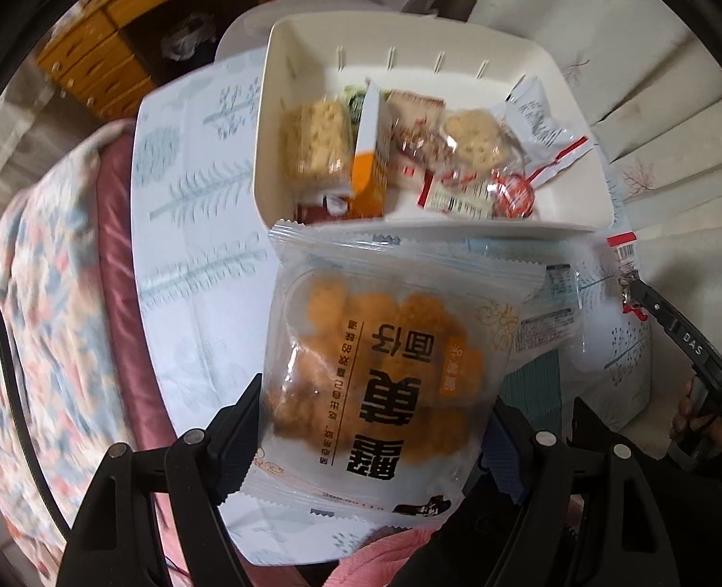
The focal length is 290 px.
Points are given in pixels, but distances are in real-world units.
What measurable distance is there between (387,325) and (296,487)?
6.7 centimetres

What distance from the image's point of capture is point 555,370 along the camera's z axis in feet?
0.898

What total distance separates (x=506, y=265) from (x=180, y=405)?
1.035 feet

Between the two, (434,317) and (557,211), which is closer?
(434,317)

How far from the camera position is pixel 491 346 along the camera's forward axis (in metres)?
0.089

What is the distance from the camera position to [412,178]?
0.262 m

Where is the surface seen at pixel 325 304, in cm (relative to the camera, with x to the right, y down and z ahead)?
(-1.1, 0.3, 9.0)

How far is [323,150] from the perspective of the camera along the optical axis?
0.747 feet

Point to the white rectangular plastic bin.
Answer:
(550, 74)

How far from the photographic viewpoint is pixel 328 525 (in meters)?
0.250

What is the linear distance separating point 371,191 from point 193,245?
0.609 ft

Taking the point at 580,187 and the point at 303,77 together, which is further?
the point at 303,77

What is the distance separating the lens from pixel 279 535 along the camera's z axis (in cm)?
24.6

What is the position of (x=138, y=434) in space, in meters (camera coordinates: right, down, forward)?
(-0.399, 0.245, 0.365)

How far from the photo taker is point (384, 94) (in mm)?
262

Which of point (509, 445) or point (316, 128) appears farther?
point (316, 128)

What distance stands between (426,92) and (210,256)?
30.1 centimetres

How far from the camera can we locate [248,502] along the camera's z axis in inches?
9.73
